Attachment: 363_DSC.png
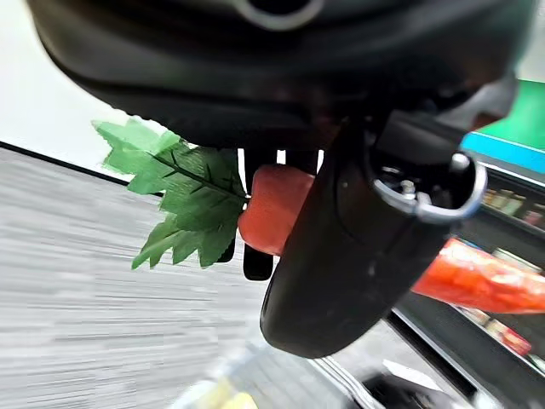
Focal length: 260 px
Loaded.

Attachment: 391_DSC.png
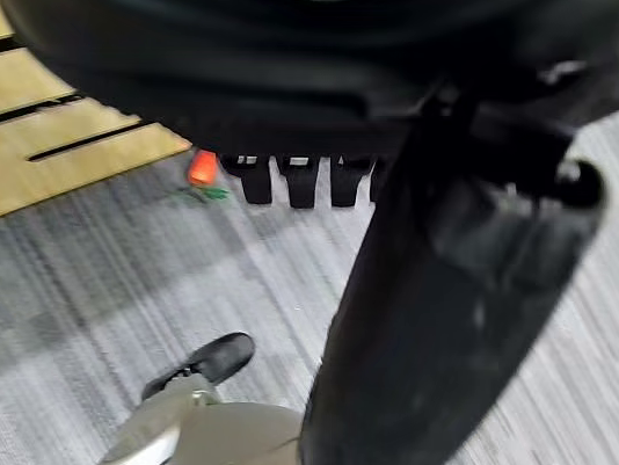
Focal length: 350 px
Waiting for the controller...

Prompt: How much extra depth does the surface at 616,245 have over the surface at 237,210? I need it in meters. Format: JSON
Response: {"result_m": 0.368}

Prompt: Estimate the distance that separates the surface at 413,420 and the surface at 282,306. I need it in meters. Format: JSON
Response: {"result_m": 0.639}

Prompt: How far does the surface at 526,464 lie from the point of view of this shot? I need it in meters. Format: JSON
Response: {"result_m": 0.746}

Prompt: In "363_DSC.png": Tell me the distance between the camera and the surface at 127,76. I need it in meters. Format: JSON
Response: {"result_m": 0.053}

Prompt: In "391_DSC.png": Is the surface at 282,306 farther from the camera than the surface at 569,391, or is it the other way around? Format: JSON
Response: {"result": "surface at 569,391"}

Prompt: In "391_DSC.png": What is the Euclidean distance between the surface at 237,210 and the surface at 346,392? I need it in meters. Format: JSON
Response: {"result_m": 0.667}

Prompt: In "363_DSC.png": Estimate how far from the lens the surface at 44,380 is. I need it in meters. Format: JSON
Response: {"result_m": 0.705}

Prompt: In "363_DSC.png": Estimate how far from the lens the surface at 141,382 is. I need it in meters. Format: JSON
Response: {"result_m": 0.837}

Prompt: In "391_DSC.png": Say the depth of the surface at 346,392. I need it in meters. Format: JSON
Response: {"result_m": 0.064}

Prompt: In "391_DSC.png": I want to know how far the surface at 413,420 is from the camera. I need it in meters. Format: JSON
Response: {"result_m": 0.060}

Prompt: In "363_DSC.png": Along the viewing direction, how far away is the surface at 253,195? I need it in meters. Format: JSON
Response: {"result_m": 0.104}

